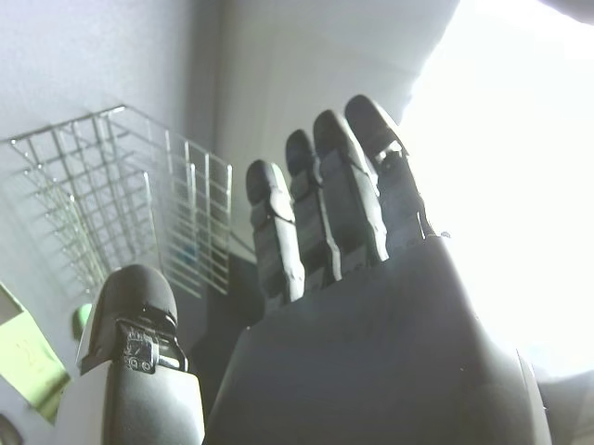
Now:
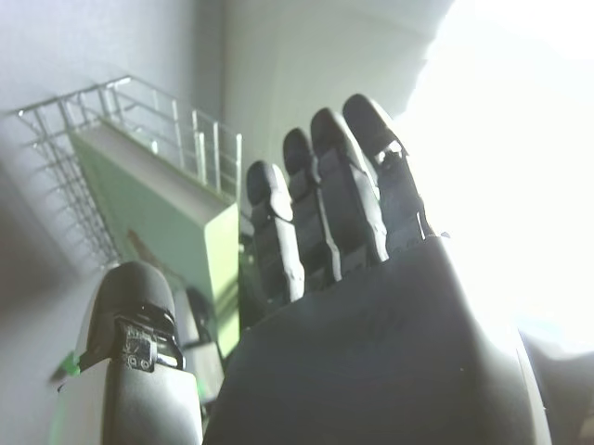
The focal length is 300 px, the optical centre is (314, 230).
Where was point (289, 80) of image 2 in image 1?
[280, 109]
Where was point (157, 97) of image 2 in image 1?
[150, 127]
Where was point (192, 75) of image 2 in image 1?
[186, 103]
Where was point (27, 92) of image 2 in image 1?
[21, 121]
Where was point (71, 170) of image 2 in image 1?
[60, 196]
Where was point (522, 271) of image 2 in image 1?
[508, 296]
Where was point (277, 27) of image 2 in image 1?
[269, 60]
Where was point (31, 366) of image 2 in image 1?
[9, 393]
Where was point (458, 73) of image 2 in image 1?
[442, 108]
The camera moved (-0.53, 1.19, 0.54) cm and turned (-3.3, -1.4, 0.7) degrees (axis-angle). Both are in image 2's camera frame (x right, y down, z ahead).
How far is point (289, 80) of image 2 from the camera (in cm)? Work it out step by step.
In image 1: (280, 109)
Lens distortion: small
Without the rotation = (280, 109) rotated by (3.3, 1.4, -0.7) degrees = (285, 89)
Shift in y = 89 − 80 = 9 px, too small to triangulate
Depth by eye ≈ 43.8 cm
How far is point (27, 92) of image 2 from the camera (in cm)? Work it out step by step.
In image 1: (21, 121)
Lens distortion: too large to triangulate
Depth by eye ≈ 24.7 cm
